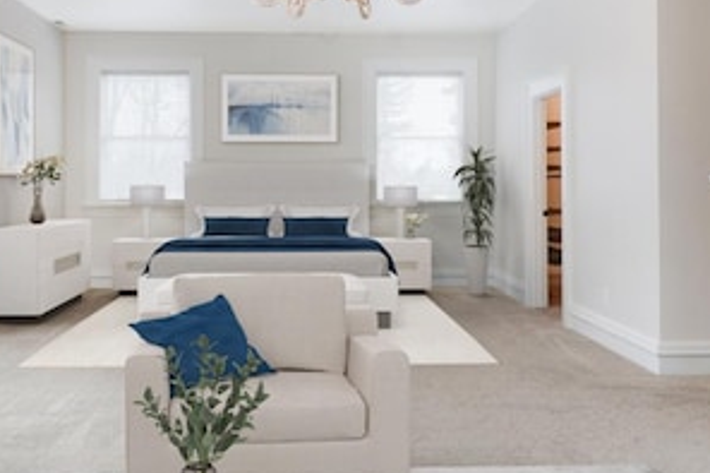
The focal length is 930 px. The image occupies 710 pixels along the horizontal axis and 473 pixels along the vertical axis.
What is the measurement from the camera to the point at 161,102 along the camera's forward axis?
32.2 ft

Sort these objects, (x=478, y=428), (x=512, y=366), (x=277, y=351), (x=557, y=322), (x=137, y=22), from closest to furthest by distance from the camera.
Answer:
1. (x=277, y=351)
2. (x=478, y=428)
3. (x=512, y=366)
4. (x=557, y=322)
5. (x=137, y=22)

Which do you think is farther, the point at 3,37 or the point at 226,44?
the point at 226,44

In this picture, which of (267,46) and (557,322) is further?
(267,46)

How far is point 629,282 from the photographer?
601cm

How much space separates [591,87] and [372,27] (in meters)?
3.37

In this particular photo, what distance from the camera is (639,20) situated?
223 inches

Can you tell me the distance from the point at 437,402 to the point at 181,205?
5.50m

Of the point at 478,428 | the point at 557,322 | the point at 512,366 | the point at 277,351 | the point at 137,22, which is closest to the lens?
the point at 277,351

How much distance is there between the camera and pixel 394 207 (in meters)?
9.91

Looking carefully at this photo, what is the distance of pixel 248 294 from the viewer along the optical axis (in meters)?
3.73

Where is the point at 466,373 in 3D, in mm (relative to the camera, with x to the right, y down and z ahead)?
(655, 802, 5585)

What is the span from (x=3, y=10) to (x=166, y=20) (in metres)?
1.72

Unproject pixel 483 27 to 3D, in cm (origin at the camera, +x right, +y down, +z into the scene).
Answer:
(131, -214, 950)

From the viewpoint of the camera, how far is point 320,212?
9.61 metres

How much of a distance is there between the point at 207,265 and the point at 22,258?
1447 millimetres

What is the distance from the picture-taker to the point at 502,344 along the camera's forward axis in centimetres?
653

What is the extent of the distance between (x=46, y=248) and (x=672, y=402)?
16.1 ft

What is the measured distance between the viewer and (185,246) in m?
7.85

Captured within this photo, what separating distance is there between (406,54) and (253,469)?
720cm

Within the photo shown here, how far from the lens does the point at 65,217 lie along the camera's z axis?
978 centimetres

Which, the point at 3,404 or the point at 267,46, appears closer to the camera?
the point at 3,404

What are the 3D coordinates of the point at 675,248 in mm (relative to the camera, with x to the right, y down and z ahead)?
(1853, 64, 5489)
